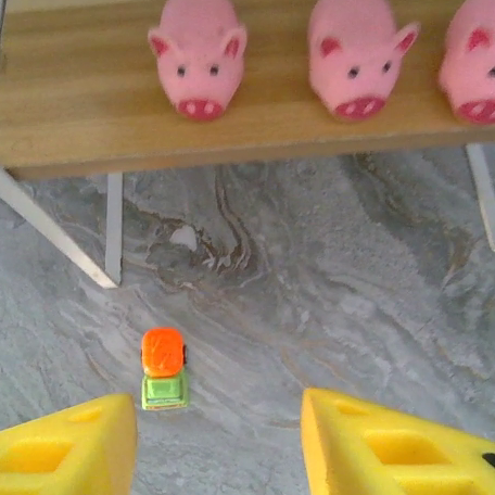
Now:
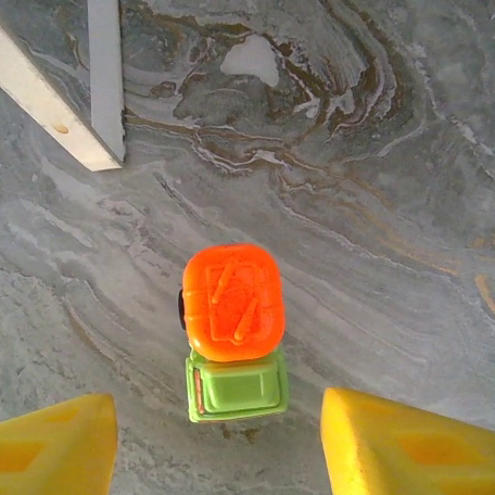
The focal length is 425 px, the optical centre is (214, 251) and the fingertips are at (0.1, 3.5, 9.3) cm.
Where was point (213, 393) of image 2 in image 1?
[151, 390]
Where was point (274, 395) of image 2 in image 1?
[176, 391]
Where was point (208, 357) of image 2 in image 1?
[150, 374]
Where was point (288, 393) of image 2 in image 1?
[187, 395]
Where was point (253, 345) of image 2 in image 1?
[168, 369]
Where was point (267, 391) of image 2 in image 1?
[173, 389]
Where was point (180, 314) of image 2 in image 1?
[140, 357]
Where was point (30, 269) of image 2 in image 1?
[70, 334]
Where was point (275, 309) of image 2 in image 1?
[178, 355]
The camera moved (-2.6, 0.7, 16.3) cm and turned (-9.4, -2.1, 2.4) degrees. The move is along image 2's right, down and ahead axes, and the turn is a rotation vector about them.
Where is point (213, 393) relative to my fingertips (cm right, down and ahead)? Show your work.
Same point in image 1: (151, 390)
Lens distortion: small
Corrected for the turn = (151, 390) rotated by (9.4, 2.1, -2.4) degrees = (173, 318)
Parallax in y = 318 − 393 = -75 px
Pixels from centre = 318 − 251 = 67 px
Depth = (focal length × move down − pixels from centre × move ahead) ÷ parallax = (425 × 0.7 − 67 × 16.3) ÷ (-75) = (297.5 − 1092.1) ÷ (-75) = -794.6 ÷ (-75) = 10.6 cm
Right of the camera = (x − centre x) × depth ÷ focal length = (213 − 214) × 10.6 ÷ 425 = 0.0 cm
Down from the camera = (y − centre y) × depth ÷ focal length = (393 − 251) × 10.6 ÷ 425 = 3.5 cm
From the fingertips = (right, down, depth) − fingertips = (0.0, 3.5, 10.6) − (0.1, 3.5, 9.3) = (-0.1, 0.0, 1.3) cm
Between the fingers? maybe
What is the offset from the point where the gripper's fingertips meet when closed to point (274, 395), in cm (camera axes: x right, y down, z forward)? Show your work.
Same point in image 1: (176, 391)
Lens distortion: small
Corrected for the turn = (176, 391) rotated by (9.4, 2.1, -2.4) degrees = (197, 318)
Parallax in x = 197 − 274 = -77 px
Pixels from centre = 197 − 214 = -17 px
Depth = (focal length × move right − pixels from centre × move ahead) ÷ parallax = (425 × (-2.6) − (-17) × 16.3) ÷ (-77) = (-1105 − (-277.1)) ÷ (-77) = -827.9 ÷ (-77) = 10.8 cm
Right of the camera = (x − centre x) × depth ÷ focal length = (274 − 214) × 10.8 ÷ 425 = 1.5 cm
Down from the camera = (y − centre y) × depth ÷ focal length = (395 − 251) × 10.8 ÷ 425 = 3.7 cm
From the fingertips = (right, down, depth) − fingertips = (1.5, 3.7, 10.8) − (0.1, 3.5, 9.3) = (1.4, 0.2, 1.5) cm
Between the fingers? maybe
